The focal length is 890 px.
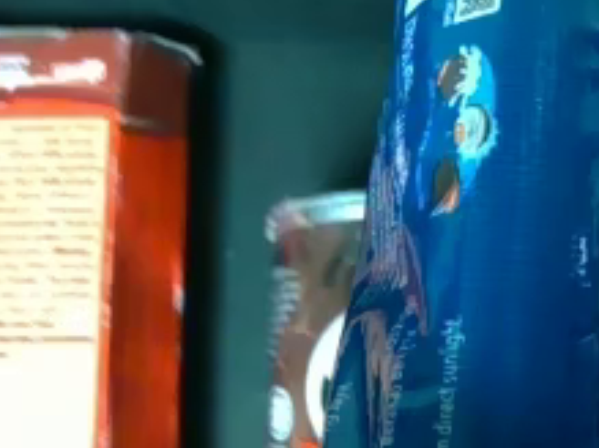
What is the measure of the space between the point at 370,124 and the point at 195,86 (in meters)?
0.050

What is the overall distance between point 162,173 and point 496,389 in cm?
15.7

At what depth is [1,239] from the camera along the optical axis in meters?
0.208

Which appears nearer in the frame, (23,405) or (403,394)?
(403,394)

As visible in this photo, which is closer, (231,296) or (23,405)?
(23,405)

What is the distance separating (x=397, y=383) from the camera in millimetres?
83

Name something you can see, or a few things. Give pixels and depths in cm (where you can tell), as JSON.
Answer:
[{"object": "long blue snack packet", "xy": [526, 208], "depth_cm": 8.2}, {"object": "brownish packet", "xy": [313, 307]}, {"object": "container floor", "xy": [242, 72], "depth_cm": 25.4}]

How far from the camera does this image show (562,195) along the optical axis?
82mm

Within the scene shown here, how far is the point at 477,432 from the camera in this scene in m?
0.076

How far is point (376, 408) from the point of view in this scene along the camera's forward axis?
0.276 ft

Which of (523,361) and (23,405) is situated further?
(23,405)

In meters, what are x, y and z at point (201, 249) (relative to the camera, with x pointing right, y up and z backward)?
(-0.025, -0.007, -0.247)

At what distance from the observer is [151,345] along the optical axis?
216 mm

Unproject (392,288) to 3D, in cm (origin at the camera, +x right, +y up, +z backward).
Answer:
(1.0, -0.6, -8.9)

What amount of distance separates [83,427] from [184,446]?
44 mm

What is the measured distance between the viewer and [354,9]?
23.0 cm

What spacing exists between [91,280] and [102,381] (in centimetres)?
2.2

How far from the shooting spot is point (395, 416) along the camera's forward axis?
0.081 metres
